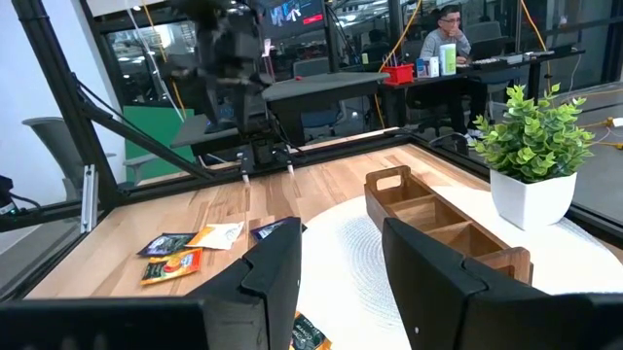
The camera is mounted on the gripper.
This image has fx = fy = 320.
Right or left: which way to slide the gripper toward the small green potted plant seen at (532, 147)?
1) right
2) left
1
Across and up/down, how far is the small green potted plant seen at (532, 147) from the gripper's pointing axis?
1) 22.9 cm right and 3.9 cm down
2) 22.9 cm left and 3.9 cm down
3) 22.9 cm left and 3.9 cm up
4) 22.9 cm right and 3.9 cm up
1
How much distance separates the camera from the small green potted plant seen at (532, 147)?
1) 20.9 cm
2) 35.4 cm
2
